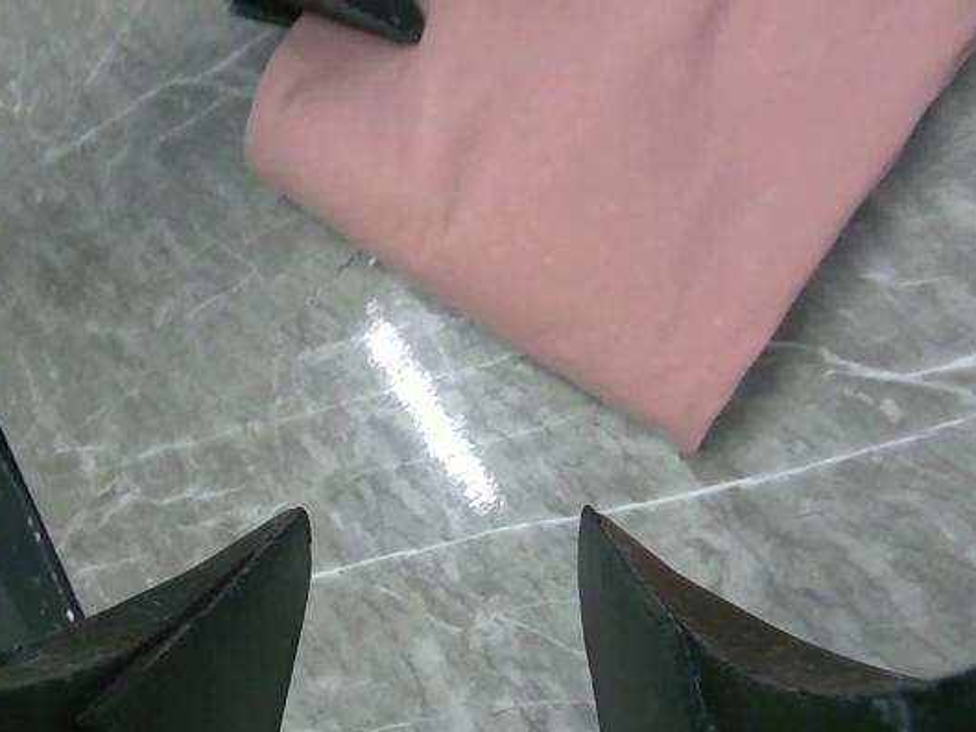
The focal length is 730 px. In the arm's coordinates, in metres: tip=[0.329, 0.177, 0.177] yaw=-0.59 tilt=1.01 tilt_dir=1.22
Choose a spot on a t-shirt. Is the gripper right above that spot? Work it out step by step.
T-shirt: at (637, 185)
Spot straight below the gripper: (603, 515)
Gap right in the image ≈ 0.021 m
Gap up in the image ≈ 0.129 m
Image right, in the arm's axes = (cos(yaw), sin(yaw)) = (cos(-0.59), sin(-0.59)) = (0.831, -0.556)
Image up, in the arm's axes = (-sin(yaw), cos(yaw)) = (0.556, 0.831)
Move = gap right × image right + gap up × image up = 0.021 × (0.831, -0.556) + 0.129 × (0.556, 0.831) = (0.089, 0.096) m
Target = tip + move = (0.329, 0.177) + (0.089, 0.096) = (0.418, 0.273) m
Length of the move = √(0.089² + 0.096²) = 0.131 m
Lined up (within 0.02 m)? 0.131 ≥ 0.02, so no
